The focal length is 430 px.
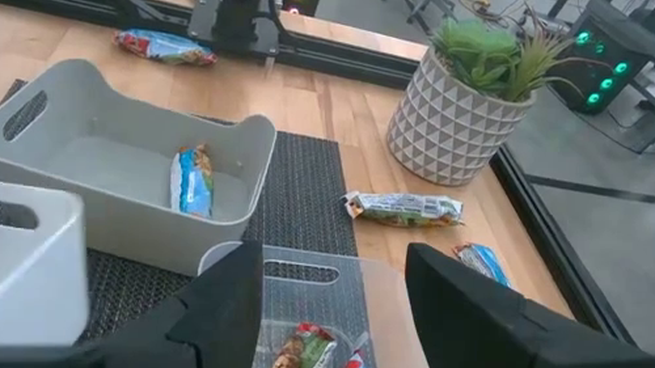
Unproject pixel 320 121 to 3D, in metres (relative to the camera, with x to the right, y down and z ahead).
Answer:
(-0.011, -0.081, 0.550)

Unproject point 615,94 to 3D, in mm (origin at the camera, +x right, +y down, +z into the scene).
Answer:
(2112, -654, 3278)

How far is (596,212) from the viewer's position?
2.35 meters

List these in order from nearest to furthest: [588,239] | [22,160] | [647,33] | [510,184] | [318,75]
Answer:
[22,160], [510,184], [318,75], [588,239], [647,33]

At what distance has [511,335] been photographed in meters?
0.06

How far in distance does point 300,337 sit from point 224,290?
24.9 centimetres

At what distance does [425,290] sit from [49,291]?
0.733 feet

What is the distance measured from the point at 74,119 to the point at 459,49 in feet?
1.29

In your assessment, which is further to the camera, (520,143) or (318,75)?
(520,143)

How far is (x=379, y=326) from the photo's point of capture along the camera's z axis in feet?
1.17

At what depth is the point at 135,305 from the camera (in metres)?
0.30

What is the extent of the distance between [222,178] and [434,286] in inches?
13.80

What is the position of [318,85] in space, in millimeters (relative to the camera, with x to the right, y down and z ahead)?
(-14, -141, 614)

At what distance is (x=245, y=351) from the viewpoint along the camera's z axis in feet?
0.27

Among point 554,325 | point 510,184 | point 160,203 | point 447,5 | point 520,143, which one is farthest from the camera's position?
point 447,5

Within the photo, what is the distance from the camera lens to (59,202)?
9.50 inches

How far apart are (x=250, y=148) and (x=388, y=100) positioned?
31.3 cm

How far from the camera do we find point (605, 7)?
3305mm

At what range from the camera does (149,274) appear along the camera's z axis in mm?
319

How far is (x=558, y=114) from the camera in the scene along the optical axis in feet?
10.37

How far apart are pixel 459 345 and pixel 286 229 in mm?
325

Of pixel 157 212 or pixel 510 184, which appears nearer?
pixel 157 212

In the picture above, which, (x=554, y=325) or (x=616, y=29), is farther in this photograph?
(x=616, y=29)
